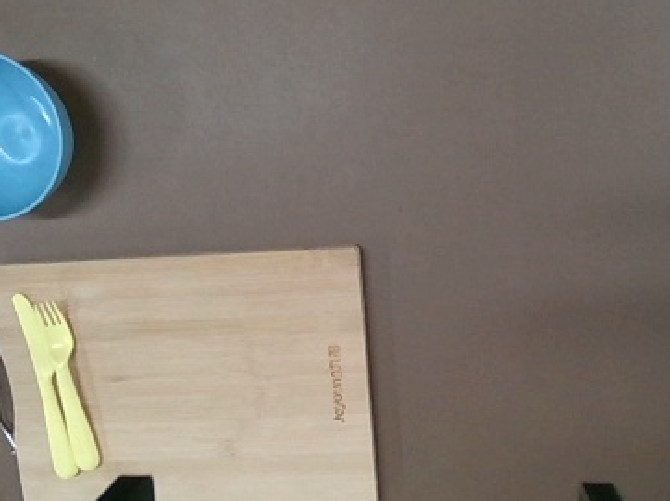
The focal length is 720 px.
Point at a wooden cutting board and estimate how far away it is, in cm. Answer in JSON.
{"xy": [224, 378], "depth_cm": 62.9}
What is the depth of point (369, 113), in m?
0.596
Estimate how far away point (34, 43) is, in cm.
60.4
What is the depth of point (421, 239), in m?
0.611
